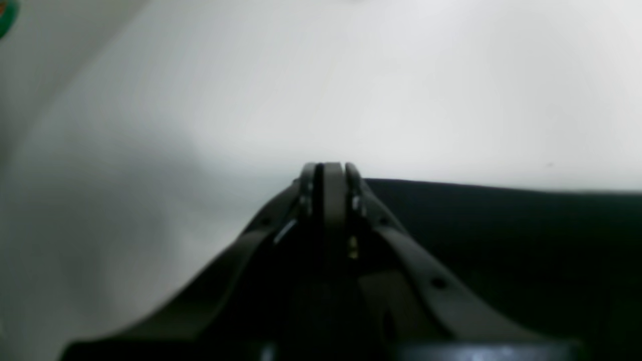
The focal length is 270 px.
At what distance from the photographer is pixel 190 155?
22.9 centimetres

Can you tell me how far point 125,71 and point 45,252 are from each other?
16.3 centimetres

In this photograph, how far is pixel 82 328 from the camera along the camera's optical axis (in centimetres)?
20.9

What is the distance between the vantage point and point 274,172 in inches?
9.07

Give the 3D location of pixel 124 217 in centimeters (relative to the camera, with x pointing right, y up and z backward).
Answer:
(-16.5, -2.8, -22.1)

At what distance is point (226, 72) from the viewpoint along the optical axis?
0.785ft

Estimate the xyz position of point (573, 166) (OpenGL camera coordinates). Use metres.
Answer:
(0.209, 0.015, -0.228)

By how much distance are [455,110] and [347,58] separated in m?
0.10

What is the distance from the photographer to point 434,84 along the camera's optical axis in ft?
0.78

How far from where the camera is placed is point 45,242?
21.7 cm

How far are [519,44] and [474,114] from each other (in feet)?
0.26

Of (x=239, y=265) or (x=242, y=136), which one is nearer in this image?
(x=239, y=265)

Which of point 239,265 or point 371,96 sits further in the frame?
point 371,96

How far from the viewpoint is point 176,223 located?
222mm

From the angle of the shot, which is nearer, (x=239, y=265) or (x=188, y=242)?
(x=239, y=265)

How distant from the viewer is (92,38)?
23.2cm

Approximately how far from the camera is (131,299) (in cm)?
21.2

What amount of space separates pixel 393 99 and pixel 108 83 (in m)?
0.25

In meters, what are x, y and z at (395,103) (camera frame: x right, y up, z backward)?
(0.060, 0.070, -0.236)

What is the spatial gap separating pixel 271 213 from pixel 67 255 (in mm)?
233

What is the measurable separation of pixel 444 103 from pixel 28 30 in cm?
35.8
